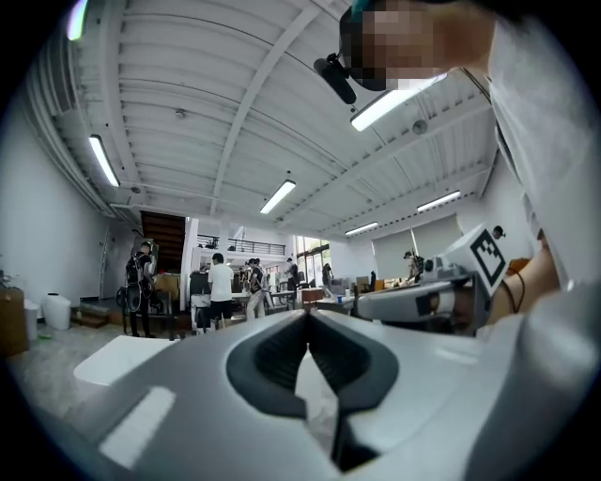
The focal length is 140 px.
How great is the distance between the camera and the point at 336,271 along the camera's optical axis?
528.0 cm

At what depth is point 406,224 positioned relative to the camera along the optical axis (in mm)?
3928

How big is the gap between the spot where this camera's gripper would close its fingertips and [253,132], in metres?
2.01

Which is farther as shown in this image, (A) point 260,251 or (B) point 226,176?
(A) point 260,251

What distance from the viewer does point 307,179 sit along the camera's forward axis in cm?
245.3

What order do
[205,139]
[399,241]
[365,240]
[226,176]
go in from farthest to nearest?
[365,240] > [399,241] > [226,176] > [205,139]

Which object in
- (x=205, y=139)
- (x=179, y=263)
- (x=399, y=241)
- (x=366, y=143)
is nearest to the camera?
(x=205, y=139)

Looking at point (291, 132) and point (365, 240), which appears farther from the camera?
point (365, 240)

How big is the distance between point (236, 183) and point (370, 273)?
4.69 metres

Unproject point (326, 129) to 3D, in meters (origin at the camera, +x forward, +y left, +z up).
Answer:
(1.487, -0.276, 1.354)

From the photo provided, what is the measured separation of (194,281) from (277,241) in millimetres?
3360

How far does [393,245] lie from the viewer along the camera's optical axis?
4.23 metres

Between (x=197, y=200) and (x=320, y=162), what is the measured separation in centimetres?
267.1

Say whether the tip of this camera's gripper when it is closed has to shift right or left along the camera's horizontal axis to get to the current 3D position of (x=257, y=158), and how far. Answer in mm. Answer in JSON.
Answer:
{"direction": "left", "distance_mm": 682}

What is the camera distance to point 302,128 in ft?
4.80

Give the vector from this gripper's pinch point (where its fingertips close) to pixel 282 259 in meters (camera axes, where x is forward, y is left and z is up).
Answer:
(5.115, 0.818, -0.735)

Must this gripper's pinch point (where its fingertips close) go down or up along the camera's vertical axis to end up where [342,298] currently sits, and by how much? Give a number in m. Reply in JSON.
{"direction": "down", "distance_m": 0.686}

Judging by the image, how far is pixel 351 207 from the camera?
3446mm

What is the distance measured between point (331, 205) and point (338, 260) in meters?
2.60

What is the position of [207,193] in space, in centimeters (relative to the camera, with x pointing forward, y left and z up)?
(243.6, 192.3, 89.0)

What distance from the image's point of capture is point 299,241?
5438 millimetres

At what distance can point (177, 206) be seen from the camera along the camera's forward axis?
2.46 m

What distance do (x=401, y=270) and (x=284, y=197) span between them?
4261 millimetres

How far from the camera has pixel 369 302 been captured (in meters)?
0.17

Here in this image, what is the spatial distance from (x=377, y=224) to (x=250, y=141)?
3.59m

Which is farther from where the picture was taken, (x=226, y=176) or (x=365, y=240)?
(x=365, y=240)

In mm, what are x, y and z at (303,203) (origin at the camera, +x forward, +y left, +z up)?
(3095, 2, 786)
